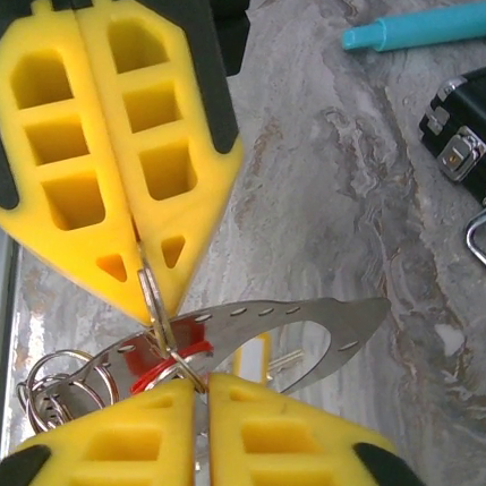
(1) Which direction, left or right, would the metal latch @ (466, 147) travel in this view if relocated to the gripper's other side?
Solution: left
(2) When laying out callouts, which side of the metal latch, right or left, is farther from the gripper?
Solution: right
